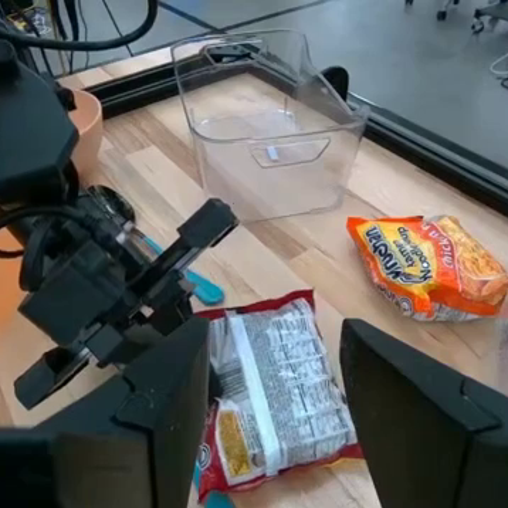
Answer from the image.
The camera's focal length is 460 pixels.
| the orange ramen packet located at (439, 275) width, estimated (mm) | 108 |
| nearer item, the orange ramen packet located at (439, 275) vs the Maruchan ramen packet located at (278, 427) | Maruchan ramen packet |
